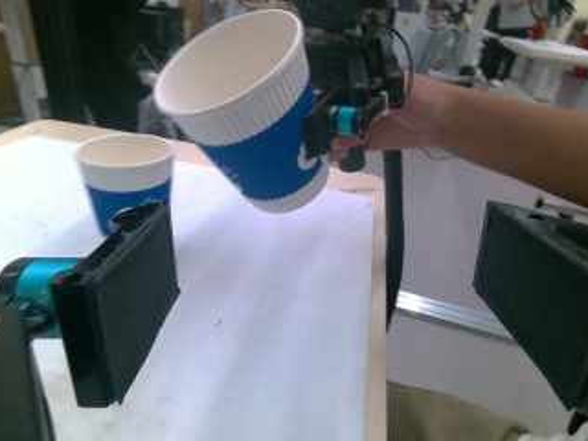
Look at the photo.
Input: Between the point at x=555, y=208 and the point at x=166, y=285, which is further from where the shot was taken?
(a) the point at x=166, y=285
(b) the point at x=555, y=208
Output: (b)
Input: Between the point at x=408, y=197 and the point at x=212, y=96, which is further from where the shot was taken?
(a) the point at x=408, y=197
(b) the point at x=212, y=96
Output: (a)
Input: Between the point at x=350, y=151 and the point at x=124, y=239, which is further from where the shot was taken?
(a) the point at x=124, y=239
(b) the point at x=350, y=151
Output: (b)
Input: What distance is the point at x=550, y=342 from the camera at?
(a) 7.3 cm
(b) 4.5 cm
Output: (a)
